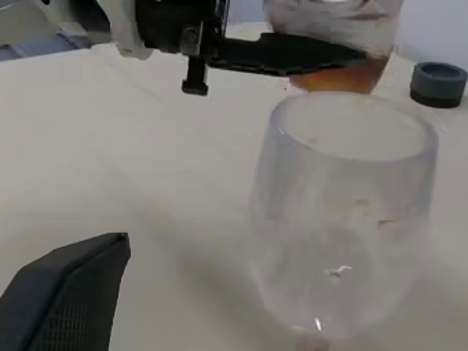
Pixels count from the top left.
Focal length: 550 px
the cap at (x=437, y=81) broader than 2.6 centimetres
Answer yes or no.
yes
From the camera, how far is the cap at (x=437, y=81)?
around 65.8 centimetres
